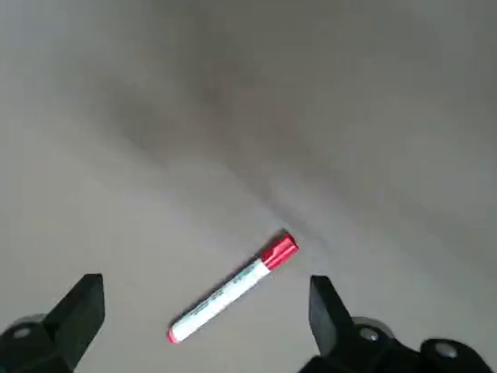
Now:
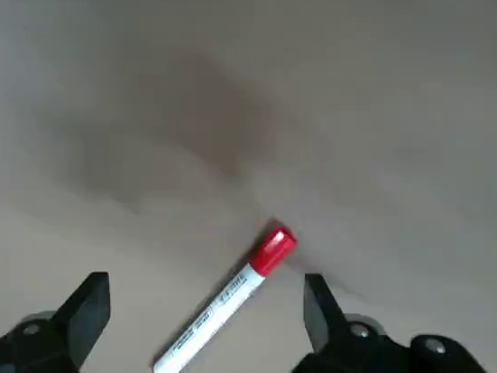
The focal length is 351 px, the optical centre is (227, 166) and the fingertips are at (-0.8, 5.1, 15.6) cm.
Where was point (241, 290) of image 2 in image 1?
[251, 277]
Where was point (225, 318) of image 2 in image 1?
[236, 296]
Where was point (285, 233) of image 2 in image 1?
[292, 240]
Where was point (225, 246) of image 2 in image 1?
[239, 240]
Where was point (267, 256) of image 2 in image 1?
[275, 255]
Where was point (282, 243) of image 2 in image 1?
[289, 247]
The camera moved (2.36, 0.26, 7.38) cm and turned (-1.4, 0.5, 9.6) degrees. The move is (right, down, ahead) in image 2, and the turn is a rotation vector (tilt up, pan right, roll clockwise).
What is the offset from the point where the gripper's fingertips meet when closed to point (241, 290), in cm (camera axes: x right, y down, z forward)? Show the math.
In image 1: (251, 277)
Lens distortion: small
Corrected for the turn = (251, 277) rotated by (1.4, -0.5, -9.6) degrees = (265, 262)
Disparity in y = 262 - 290 = -28 px
Pixels from centre = 262 - 166 = 96 px
Depth = (focal length * move down - pixels from centre * move ahead) / disparity = (351 * 0.26 - 96 * 7.38) / (-28) = (91.26 - 708.48) / (-28) = -617.22 / (-28) = 22.0 cm
Right of the camera = (x - centre x) * depth / focal length = (241 - 227) * 22.0 / 351 = 0.9 cm
Down from the camera = (y - centre y) * depth / focal length = (290 - 166) * 22.0 / 351 = 7.8 cm
Offset = (right, down, depth) - fingertips = (0.9, 7.8, 22.0) - (-0.8, 5.1, 15.6) = (1.7, 2.7, 6.4) cm
Between the fingers? no
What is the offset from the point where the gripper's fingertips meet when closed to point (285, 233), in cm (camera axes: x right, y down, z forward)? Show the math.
In image 1: (292, 240)
Lens distortion: small
Corrected for the turn = (292, 240) rotated by (1.4, -0.5, -9.6) degrees = (299, 219)
Disparity in x = 299 - 285 = 14 px
Pixels from centre = 299 - 227 = 72 px
Depth = (focal length * move right - pixels from centre * move ahead) / disparity = (351 * 2.36 - 72 * 7.38) / 14 = (828.36 - 531.36) / 14 = 297 / 14 = 21.2 cm
Right of the camera = (x - centre x) * depth / focal length = (285 - 227) * 21.2 / 351 = 3.5 cm
Down from the camera = (y - centre y) * depth / focal length = (233 - 166) * 21.2 / 351 = 4.0 cm
Offset = (right, down, depth) - fingertips = (3.5, 4.0, 21.2) - (-0.8, 5.1, 15.6) = (4.3, -1.1, 5.6) cm
Between the fingers? no
